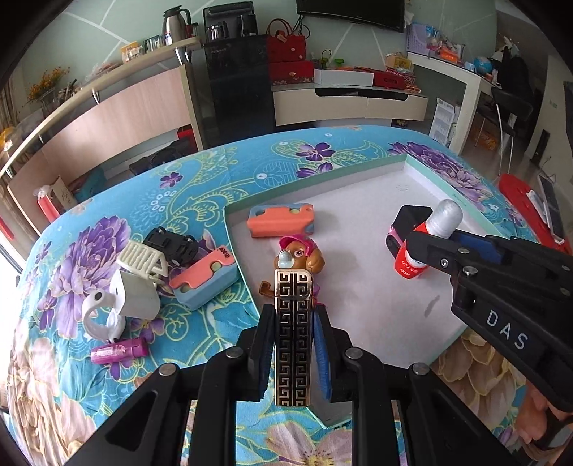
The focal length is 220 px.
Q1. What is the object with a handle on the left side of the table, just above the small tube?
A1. A white mug

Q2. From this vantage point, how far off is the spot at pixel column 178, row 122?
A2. 115.0 centimeters.

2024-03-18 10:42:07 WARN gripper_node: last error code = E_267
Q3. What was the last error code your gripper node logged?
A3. The last error code logged was E_267.

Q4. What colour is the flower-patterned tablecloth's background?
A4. Blue

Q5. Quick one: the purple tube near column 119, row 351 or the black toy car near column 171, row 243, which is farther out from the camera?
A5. The black toy car.

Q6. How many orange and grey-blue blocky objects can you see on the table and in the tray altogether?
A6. Two

